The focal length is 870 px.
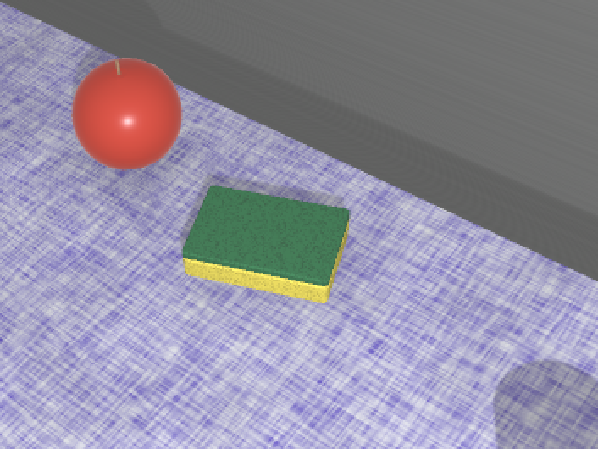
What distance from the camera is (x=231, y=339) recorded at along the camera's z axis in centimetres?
54.9

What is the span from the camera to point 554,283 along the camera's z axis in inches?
22.86

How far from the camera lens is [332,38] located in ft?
3.56

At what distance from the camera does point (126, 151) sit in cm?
60.7

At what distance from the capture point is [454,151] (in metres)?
1.09

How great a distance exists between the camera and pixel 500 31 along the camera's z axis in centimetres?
94.8

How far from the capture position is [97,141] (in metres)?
0.60

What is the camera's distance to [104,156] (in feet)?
2.01

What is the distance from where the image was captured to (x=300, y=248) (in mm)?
567
